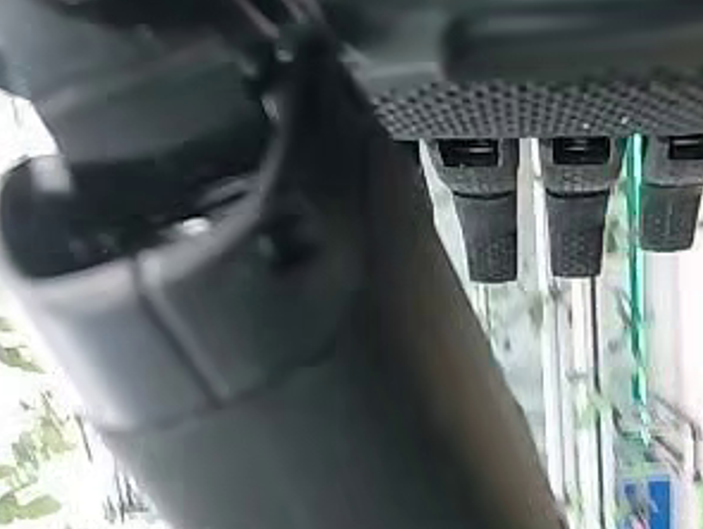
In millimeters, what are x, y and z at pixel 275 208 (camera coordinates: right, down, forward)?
(-5, -4, 54)

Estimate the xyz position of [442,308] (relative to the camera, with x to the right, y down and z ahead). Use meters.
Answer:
(0.008, 0.004, 0.065)

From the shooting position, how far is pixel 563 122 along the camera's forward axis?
8.4 cm

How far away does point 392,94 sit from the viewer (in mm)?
71

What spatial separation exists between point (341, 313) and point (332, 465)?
14 millimetres

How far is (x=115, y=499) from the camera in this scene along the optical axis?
1069mm

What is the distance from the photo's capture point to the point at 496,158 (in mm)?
135

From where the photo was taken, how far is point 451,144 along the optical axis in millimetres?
127

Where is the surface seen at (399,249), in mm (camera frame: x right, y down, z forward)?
(4, -1, 61)

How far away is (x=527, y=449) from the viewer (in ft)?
0.248

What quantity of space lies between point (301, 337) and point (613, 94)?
4.2cm

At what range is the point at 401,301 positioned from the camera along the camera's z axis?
0.060m

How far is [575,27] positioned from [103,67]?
3.3 cm

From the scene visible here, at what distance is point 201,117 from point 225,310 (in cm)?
1.4

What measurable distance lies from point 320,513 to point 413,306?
0.065ft

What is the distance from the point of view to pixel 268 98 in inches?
2.18

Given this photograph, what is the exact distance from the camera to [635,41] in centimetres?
5.3
